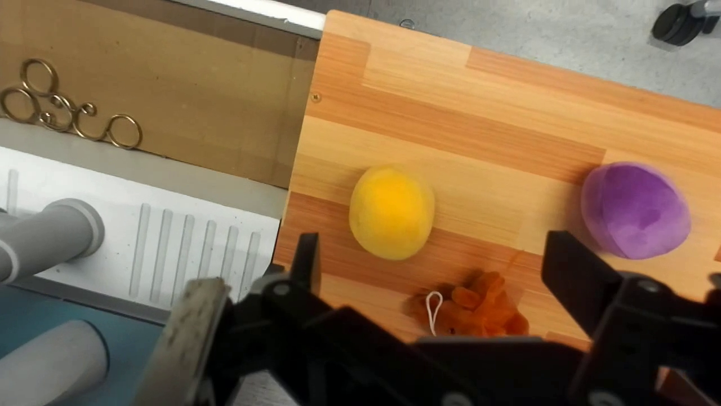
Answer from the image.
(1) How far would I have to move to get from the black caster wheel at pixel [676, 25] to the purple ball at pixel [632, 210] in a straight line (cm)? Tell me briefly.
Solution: Somewhere around 72.7 cm.
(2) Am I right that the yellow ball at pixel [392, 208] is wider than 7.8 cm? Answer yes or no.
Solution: no
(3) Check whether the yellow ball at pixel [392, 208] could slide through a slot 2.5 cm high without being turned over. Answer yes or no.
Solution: no
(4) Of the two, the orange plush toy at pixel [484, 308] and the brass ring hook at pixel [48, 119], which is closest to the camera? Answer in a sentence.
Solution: That would be the orange plush toy.
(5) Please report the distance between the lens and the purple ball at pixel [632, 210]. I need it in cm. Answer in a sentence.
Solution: It's 25.9 cm away.
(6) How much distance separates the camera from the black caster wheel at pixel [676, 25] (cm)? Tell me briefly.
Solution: Close to 75.9 cm.
